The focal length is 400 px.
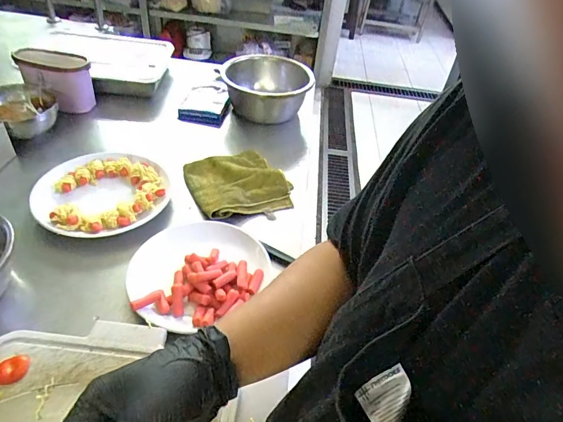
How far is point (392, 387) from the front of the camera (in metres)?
0.225

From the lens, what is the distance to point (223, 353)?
30.2 centimetres

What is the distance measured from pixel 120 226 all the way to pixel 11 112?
53.5 cm

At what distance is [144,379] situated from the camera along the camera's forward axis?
0.900ft

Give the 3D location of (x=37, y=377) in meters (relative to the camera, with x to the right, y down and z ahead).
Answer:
(-0.318, 0.217, 0.515)

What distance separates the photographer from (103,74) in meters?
1.128

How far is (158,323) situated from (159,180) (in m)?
0.343

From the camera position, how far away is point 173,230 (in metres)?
0.711

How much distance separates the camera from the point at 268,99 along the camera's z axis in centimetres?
107.1

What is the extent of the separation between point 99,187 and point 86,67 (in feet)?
1.407

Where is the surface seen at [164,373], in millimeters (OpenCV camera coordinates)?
(-82, 114, 277)

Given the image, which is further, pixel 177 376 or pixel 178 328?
pixel 178 328

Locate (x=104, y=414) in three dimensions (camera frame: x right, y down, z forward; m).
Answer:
(-0.117, 0.135, 0.263)

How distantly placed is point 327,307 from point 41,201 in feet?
2.146

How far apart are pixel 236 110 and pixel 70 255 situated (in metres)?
0.588

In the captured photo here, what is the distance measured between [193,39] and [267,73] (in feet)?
5.808

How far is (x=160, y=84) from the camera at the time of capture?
1216 millimetres

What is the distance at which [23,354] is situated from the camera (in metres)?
0.534

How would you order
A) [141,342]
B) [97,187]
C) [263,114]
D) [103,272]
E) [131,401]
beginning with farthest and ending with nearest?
[263,114]
[97,187]
[103,272]
[141,342]
[131,401]

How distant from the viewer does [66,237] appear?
2.390 feet

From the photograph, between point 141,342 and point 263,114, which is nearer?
point 141,342

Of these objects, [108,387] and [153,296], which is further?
[153,296]

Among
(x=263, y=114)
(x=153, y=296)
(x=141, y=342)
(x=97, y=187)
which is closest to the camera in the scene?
(x=141, y=342)
